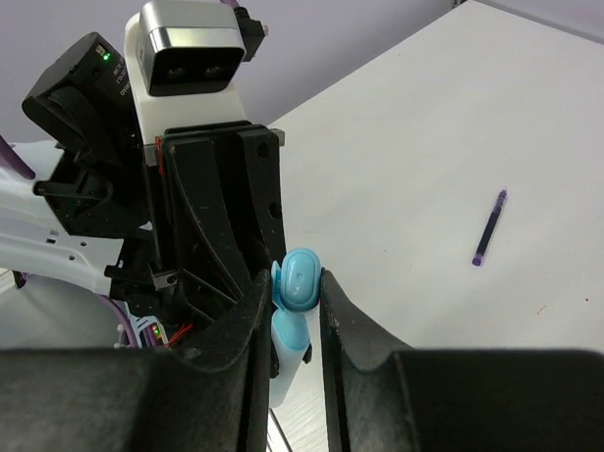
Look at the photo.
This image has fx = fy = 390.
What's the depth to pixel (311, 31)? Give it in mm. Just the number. 701
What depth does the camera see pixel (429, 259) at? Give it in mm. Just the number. 475
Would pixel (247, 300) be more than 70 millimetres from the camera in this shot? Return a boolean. True
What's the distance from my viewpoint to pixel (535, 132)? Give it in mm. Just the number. 534
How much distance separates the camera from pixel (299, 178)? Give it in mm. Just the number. 609
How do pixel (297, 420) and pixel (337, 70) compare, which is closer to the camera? pixel (297, 420)
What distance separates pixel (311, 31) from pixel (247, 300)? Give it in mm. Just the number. 700
